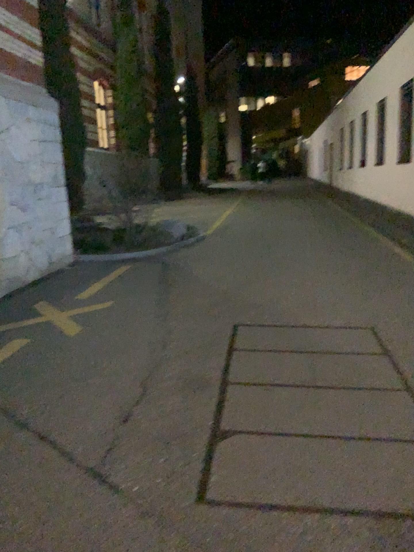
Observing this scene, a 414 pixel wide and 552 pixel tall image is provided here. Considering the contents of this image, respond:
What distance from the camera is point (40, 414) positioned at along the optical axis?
2.67m

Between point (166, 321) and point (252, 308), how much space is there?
0.84m

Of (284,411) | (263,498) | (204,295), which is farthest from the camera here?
(204,295)

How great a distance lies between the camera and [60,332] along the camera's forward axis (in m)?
3.99

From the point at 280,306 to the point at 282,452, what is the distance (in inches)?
88.1

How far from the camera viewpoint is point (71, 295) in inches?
196

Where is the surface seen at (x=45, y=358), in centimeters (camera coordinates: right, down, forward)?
(-121, 66, 346)

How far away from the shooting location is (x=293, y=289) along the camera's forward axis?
4.91m

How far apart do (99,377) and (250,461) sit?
132 centimetres

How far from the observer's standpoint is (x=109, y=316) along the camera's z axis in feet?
14.2

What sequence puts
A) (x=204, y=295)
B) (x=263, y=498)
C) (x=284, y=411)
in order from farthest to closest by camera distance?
(x=204, y=295), (x=284, y=411), (x=263, y=498)

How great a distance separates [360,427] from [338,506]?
2.10 feet

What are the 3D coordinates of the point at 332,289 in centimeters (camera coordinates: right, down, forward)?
(133, 20, 486)

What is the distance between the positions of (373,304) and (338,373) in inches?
61.1

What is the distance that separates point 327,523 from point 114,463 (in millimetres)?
1007

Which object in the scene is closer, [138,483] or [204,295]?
[138,483]

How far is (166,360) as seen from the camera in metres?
3.37

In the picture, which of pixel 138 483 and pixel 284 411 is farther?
pixel 284 411

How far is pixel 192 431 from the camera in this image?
2475 millimetres

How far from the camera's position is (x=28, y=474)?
2150 millimetres

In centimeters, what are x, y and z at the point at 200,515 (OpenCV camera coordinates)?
(-2, 100, 187)

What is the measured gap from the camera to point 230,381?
3010 millimetres
